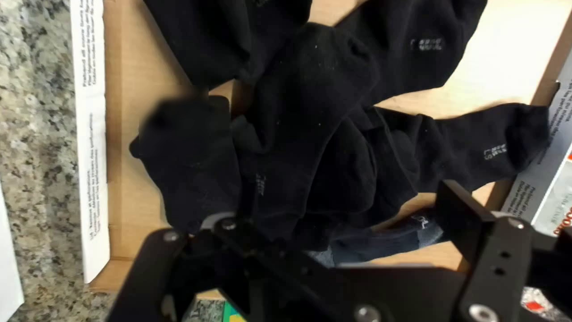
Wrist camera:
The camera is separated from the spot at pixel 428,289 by 0.088 metres.
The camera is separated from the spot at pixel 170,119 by 0.246 metres.
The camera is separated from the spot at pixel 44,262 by 0.316 metres.
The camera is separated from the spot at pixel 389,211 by 0.294 metres.
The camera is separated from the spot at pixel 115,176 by 0.290 metres.
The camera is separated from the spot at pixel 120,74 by 0.261 metres.
